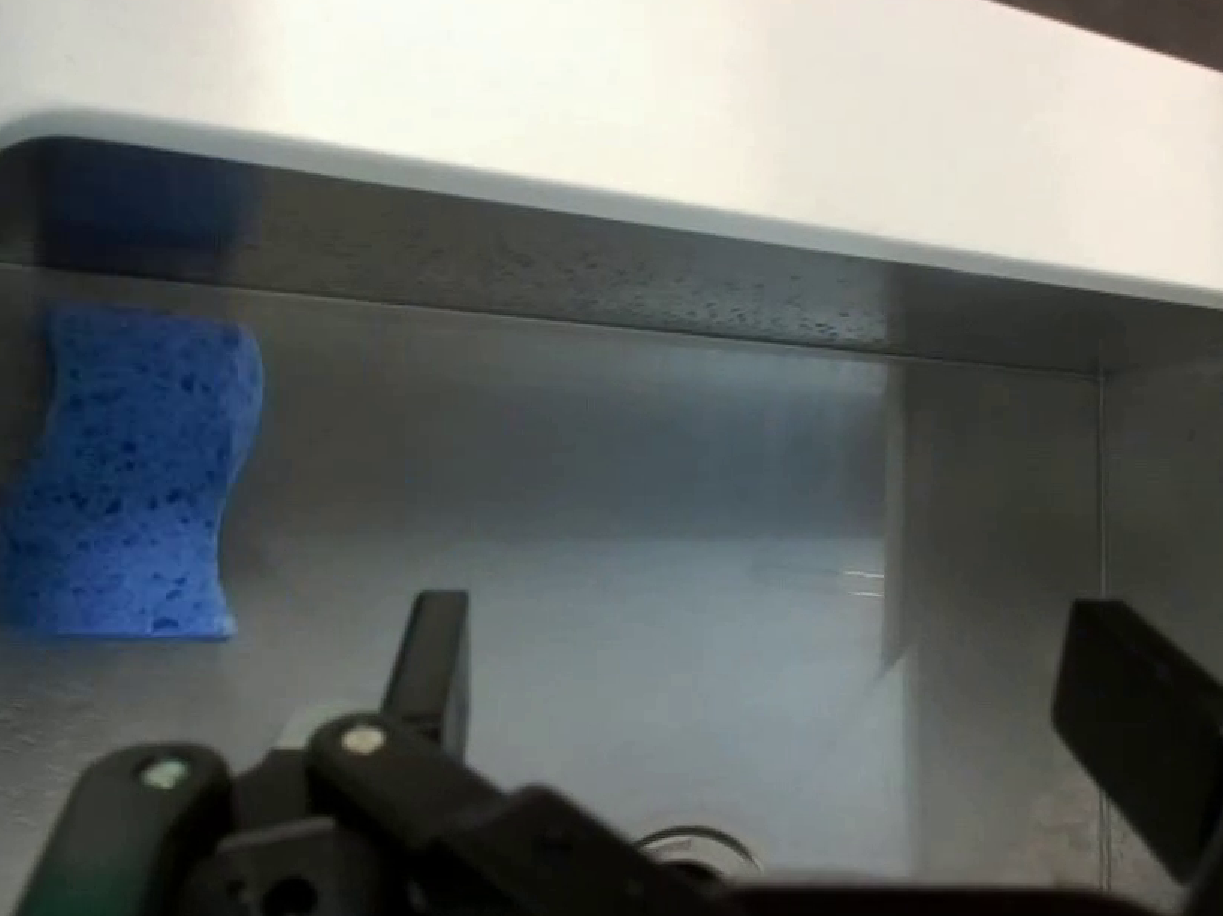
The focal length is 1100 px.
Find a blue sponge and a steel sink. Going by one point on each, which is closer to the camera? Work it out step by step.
Blue sponge: pixel (129, 481), depth ≈ 37.2 cm
Steel sink: pixel (549, 431), depth ≈ 47.2 cm
Comparison: 37.2 < 47.2
Closer: blue sponge
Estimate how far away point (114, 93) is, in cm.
22.7
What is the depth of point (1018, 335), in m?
0.485
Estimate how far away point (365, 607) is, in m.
0.433
